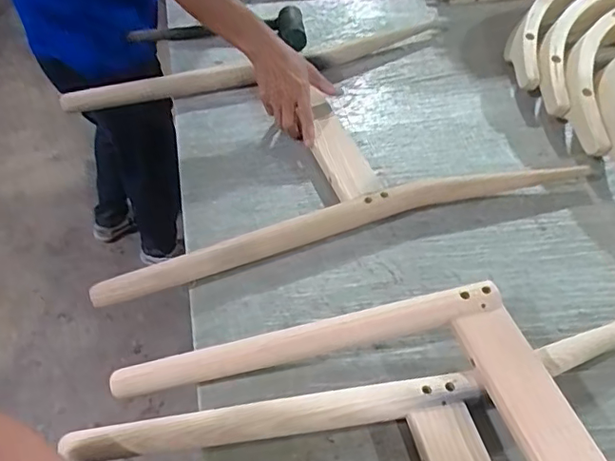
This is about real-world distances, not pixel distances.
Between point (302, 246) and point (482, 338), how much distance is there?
0.25 meters

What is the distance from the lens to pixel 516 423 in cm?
52.8

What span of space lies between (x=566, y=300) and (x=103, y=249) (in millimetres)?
1343

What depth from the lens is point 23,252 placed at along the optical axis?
5.296ft

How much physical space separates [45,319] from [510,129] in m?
1.24

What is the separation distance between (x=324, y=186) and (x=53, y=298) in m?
1.08

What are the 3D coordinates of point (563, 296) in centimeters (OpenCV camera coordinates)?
(31.4, 8.1, 67.2)

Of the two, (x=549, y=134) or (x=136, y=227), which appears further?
(x=136, y=227)

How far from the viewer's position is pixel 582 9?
968 millimetres

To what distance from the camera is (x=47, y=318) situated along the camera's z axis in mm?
1425

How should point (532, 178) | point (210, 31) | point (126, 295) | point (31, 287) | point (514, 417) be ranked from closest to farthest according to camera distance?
point (514, 417) → point (126, 295) → point (532, 178) → point (210, 31) → point (31, 287)

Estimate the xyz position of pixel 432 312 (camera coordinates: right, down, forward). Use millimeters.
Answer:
(135, 88, 581)

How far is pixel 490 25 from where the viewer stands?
105.3 centimetres

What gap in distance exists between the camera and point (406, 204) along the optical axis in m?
0.74

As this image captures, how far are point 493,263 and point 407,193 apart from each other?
145mm

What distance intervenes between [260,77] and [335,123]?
0.16 metres

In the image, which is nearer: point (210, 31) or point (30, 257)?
point (210, 31)

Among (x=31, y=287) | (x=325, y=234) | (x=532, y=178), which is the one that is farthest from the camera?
(x=31, y=287)

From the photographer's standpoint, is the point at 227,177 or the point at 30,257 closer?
the point at 227,177

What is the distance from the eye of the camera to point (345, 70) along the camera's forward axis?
981 millimetres

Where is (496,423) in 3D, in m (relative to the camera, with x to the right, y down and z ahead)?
(0.195, 0.199, 0.554)

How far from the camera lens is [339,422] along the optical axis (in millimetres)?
534

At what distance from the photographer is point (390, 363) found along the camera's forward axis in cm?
60.8
